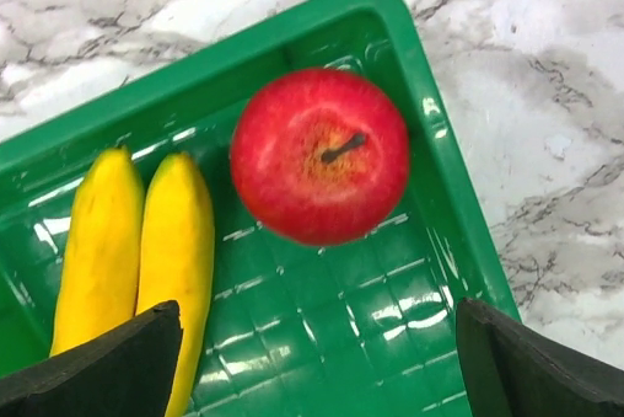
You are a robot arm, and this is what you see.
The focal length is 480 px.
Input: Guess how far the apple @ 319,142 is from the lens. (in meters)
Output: 0.186
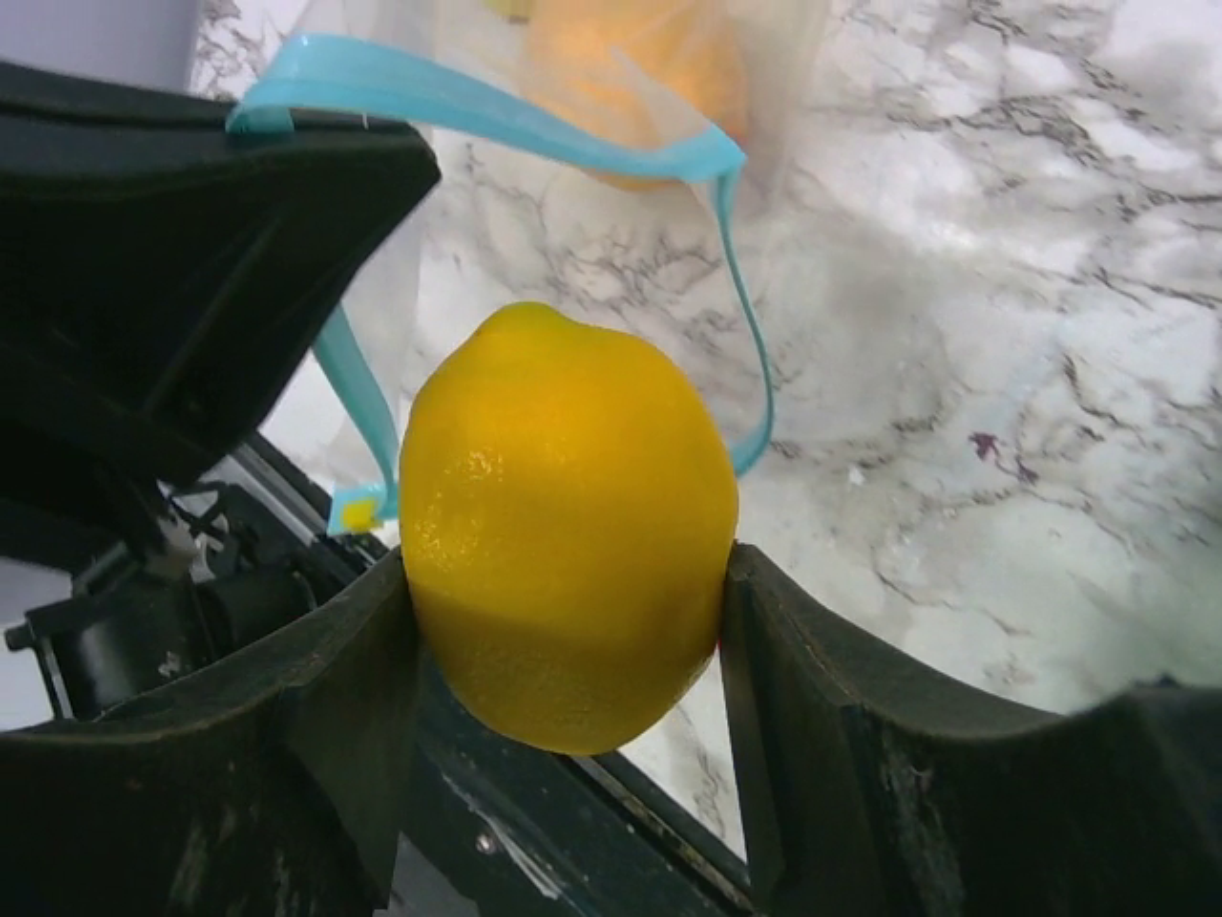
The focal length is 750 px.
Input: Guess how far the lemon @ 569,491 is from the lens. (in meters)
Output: 0.116
